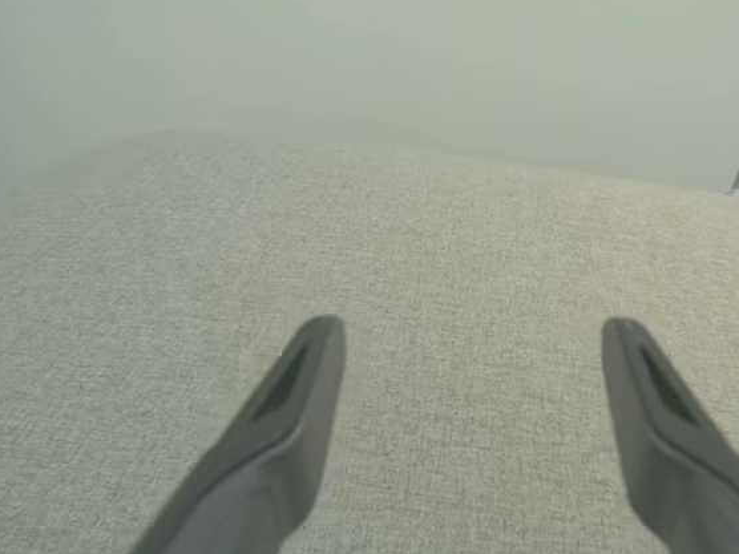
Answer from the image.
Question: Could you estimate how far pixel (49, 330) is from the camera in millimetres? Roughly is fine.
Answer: 272

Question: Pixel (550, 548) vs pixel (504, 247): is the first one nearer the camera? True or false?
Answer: True.

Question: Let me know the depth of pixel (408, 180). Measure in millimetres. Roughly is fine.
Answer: 397

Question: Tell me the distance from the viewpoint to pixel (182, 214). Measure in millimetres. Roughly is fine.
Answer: 351

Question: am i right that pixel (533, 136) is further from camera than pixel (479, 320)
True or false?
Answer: True.

